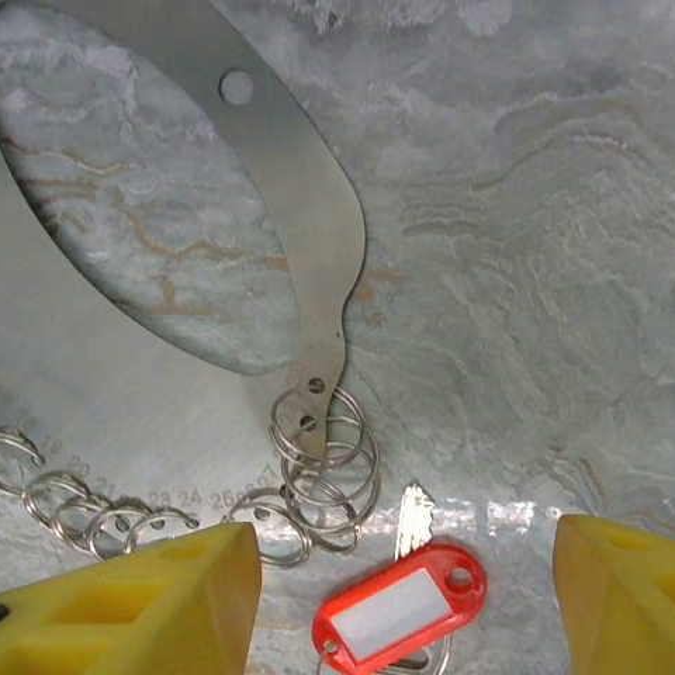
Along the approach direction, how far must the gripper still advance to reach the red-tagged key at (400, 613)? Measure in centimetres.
2.9

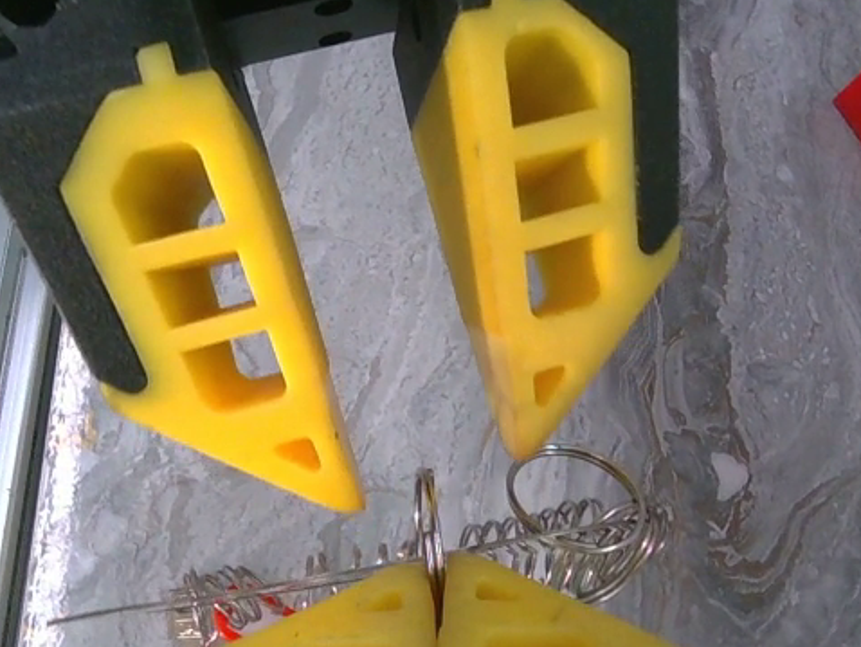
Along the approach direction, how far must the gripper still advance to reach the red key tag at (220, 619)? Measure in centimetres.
12.2

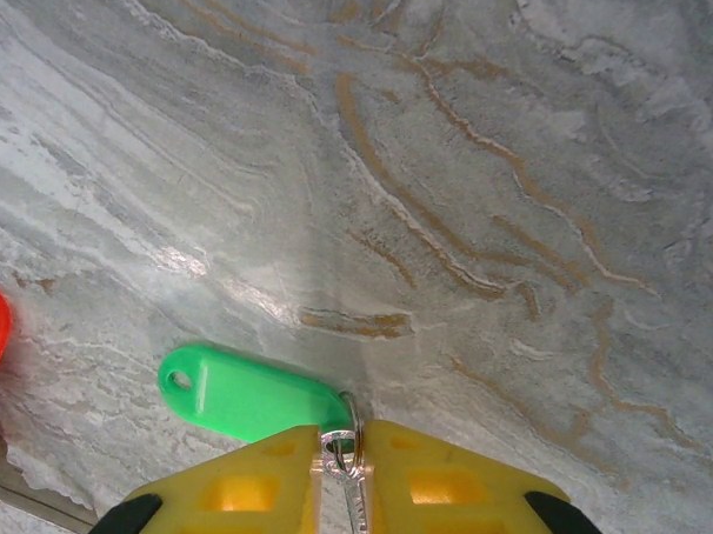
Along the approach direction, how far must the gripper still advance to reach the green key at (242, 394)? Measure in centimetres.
1.7

